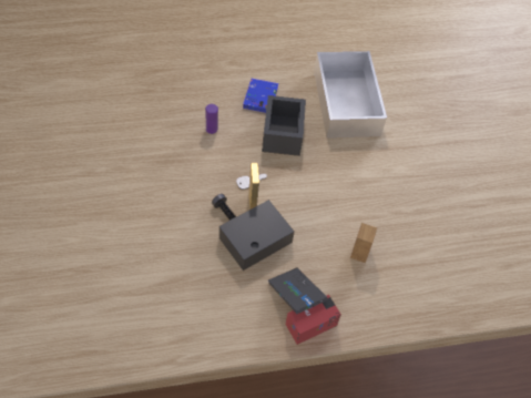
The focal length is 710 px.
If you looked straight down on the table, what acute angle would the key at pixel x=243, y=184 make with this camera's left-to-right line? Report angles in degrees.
24 deg
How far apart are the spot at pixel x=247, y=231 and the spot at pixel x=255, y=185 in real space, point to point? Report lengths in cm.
6 cm
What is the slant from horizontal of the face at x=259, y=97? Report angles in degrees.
0 deg
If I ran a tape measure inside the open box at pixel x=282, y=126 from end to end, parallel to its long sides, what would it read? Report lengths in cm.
6 cm
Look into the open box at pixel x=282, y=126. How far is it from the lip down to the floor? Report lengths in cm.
4 cm
